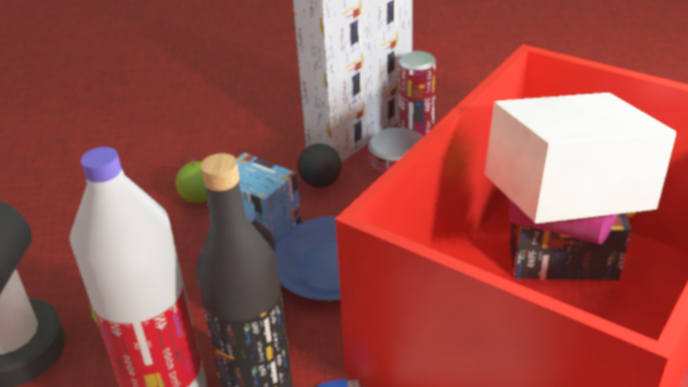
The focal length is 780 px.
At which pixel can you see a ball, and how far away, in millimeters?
(319, 165), 1078 millimeters

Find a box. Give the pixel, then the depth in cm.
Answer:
(577, 156), 73.1 cm

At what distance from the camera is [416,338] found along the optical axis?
0.74m

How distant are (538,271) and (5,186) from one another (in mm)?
779

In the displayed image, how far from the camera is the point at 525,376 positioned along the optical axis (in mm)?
679

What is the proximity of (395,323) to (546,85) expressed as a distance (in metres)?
0.39

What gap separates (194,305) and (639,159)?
53.1 cm

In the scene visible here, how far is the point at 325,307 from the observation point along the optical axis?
0.93 m

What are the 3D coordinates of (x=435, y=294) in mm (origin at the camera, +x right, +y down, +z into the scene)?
(81, 89, 691)

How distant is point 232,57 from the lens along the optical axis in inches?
57.20

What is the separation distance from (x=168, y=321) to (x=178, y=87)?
2.356ft

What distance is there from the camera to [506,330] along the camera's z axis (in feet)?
2.17

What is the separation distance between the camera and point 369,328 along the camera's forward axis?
2.555ft

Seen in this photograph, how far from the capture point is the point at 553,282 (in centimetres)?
94.6

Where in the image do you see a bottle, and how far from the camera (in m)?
(137,294), 0.695 m

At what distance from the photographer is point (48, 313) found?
897mm

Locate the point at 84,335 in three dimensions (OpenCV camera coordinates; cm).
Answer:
(-30.7, 16.8, 91.3)

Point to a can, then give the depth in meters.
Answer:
(416, 91), 1.139 meters
